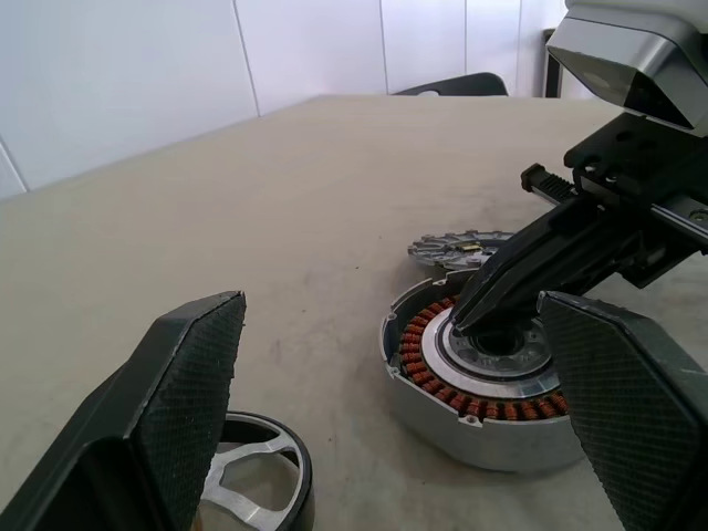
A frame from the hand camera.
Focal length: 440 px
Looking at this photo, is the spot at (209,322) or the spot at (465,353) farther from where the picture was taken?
The spot at (465,353).
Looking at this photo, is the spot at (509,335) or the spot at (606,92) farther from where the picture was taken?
The spot at (509,335).
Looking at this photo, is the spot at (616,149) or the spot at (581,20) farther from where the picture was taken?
The spot at (616,149).
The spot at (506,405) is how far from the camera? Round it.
16 cm.
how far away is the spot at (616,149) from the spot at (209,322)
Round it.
15 cm.
